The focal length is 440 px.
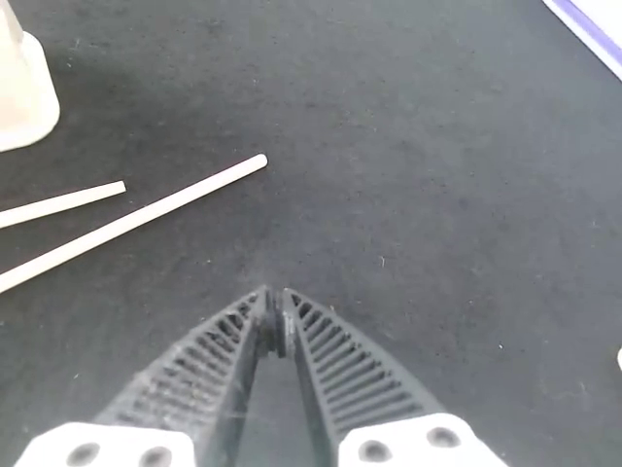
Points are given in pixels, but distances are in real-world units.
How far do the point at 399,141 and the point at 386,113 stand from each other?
17 mm

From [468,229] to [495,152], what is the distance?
44mm

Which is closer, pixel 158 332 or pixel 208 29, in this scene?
pixel 158 332

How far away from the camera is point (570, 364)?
176 millimetres

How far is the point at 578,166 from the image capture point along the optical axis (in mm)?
213

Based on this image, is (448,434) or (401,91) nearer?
(448,434)

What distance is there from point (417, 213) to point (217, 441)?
0.453 feet

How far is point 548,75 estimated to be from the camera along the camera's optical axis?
0.765 ft

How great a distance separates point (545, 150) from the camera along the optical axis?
0.705ft

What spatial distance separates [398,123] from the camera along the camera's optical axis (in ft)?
0.698

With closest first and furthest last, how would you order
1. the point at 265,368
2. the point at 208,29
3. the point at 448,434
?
the point at 448,434
the point at 265,368
the point at 208,29

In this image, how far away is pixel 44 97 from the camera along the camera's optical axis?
0.193 metres

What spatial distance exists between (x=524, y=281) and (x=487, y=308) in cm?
2.2

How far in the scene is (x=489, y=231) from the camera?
195mm

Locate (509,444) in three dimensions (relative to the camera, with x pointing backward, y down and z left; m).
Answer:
(-0.162, 0.079, -0.075)

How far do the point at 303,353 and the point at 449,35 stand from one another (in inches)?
7.98

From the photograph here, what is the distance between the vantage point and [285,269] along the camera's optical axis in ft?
0.589

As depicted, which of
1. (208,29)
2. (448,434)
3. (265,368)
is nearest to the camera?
(448,434)

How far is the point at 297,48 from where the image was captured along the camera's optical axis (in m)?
0.225

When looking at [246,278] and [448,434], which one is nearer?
[448,434]

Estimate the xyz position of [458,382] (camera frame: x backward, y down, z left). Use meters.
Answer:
(-0.169, 0.059, -0.058)

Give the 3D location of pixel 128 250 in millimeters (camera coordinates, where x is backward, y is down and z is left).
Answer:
(-176, 9, 70)

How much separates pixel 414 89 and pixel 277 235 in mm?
105
